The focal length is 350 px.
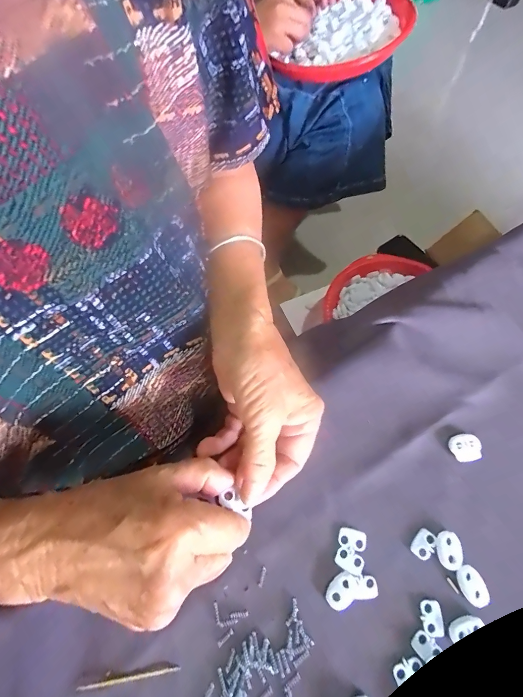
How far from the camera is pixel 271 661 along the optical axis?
0.212m

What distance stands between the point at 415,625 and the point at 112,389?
0.250 meters

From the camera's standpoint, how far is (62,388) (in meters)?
0.217

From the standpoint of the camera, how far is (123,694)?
0.208 metres

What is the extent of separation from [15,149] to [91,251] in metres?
0.050

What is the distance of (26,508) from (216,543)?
9.7 centimetres

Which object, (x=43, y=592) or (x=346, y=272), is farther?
(x=346, y=272)

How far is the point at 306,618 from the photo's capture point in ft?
0.723

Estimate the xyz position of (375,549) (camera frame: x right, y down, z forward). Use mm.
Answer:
(78, 138, 238)

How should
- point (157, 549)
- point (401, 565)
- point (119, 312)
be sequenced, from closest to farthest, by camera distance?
point (157, 549)
point (119, 312)
point (401, 565)

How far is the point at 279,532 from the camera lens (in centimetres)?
24.1

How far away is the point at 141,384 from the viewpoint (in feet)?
0.842

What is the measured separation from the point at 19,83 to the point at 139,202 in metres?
0.066

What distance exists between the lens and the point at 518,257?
334 millimetres

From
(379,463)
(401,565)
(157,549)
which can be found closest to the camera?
(157,549)

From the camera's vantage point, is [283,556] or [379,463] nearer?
[283,556]

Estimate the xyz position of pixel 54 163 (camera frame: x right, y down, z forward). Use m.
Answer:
(-0.087, -0.078, 0.145)

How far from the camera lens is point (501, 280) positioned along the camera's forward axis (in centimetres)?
32.7

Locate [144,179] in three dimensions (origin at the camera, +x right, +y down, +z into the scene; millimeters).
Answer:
(-62, -90, 184)

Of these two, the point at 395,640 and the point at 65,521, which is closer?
the point at 65,521

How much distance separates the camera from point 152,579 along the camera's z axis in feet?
0.515

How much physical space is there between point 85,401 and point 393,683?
257mm

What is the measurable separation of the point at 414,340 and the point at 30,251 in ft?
0.913
